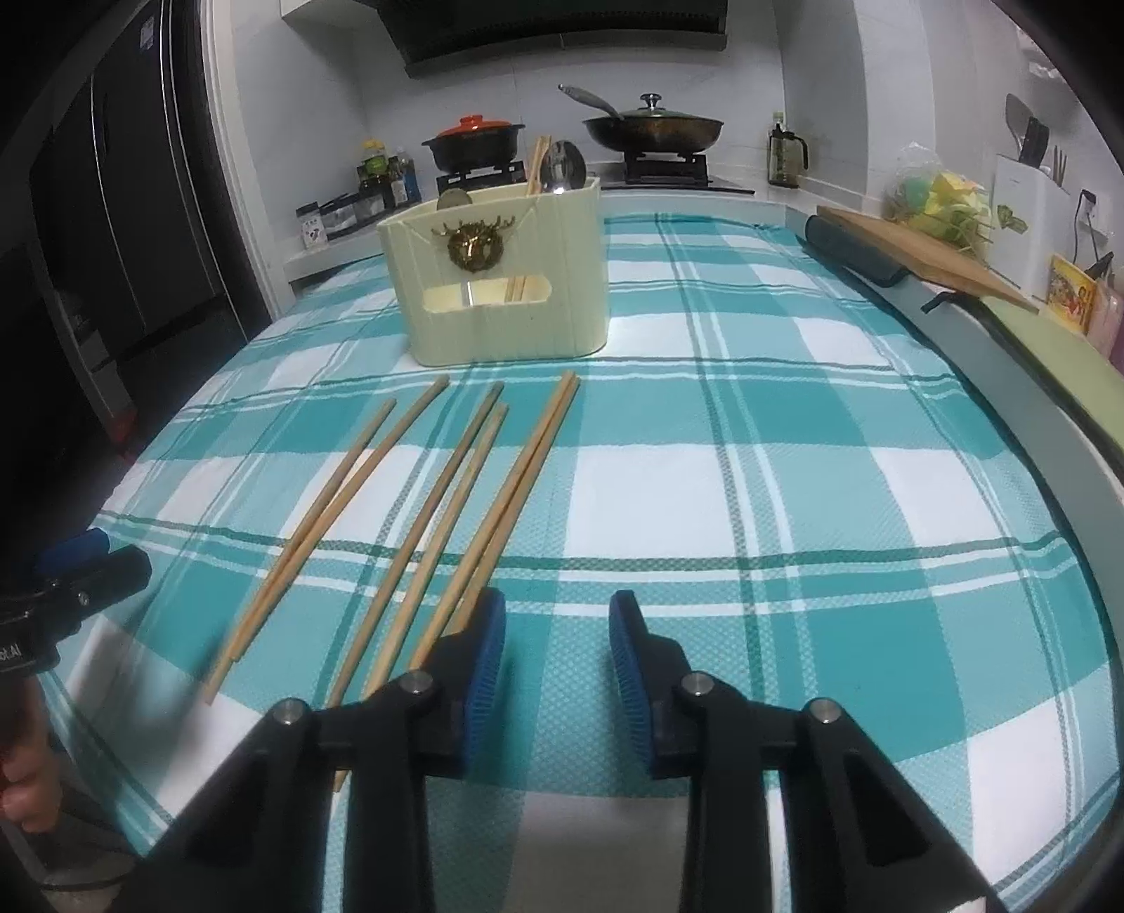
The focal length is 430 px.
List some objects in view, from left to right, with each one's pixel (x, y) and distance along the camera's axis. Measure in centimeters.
1. wooden chopstick: [222, 668], 15.3 cm
2. wooden chopstick: [291, 570], 19.4 cm
3. wooden chopstick: [384, 593], 18.0 cm
4. wooden chopstick: [388, 654], 15.8 cm
5. metal spoon: [452, 197], 32.4 cm
6. wooden chopstick: [455, 588], 17.9 cm
7. black pot: [470, 148], 74.2 cm
8. wooden chopstick: [498, 541], 19.7 cm
9. wooden chopstick: [515, 285], 27.8 cm
10. cream utensil holder: [546, 296], 28.3 cm
11. metal spoon: [563, 168], 29.3 cm
12. black pot: [652, 128], 63.4 cm

